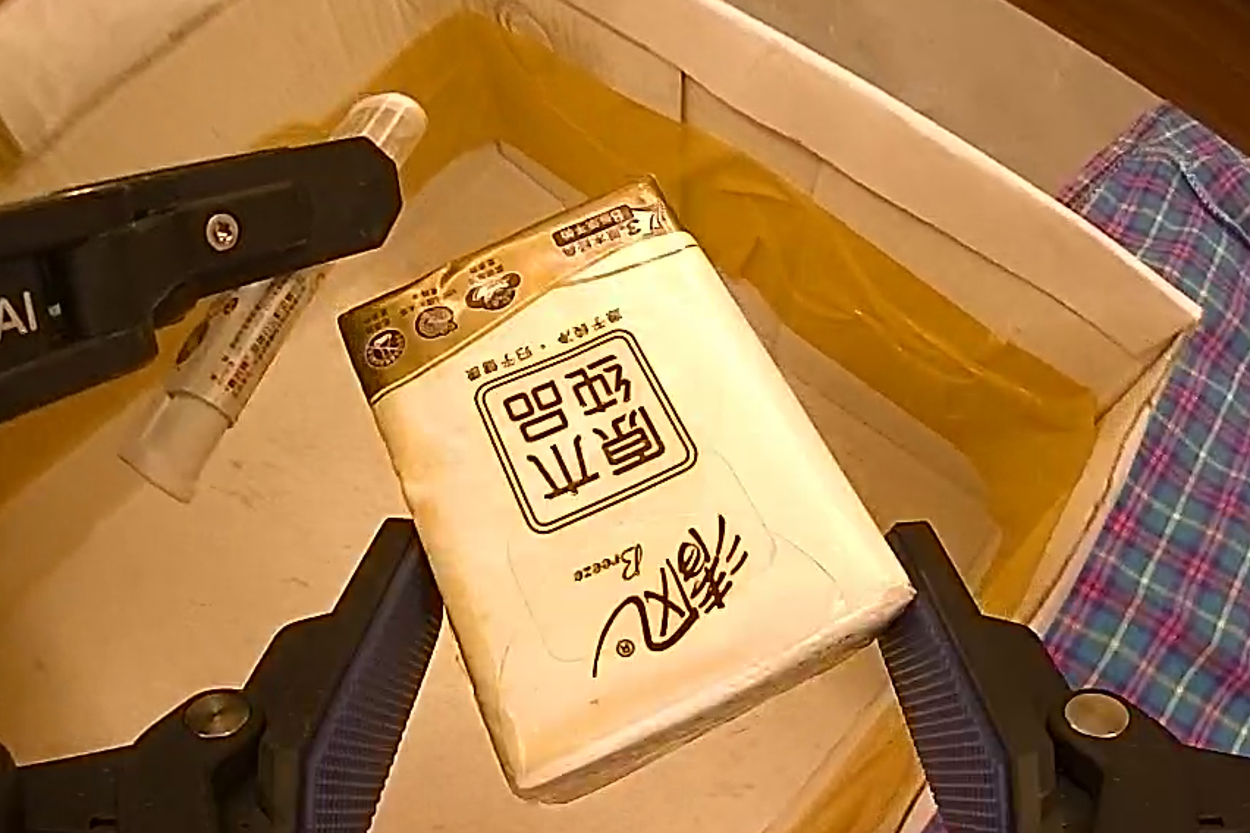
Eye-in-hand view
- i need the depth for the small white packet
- Close to 0.104 m.
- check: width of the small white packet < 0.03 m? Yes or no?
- No
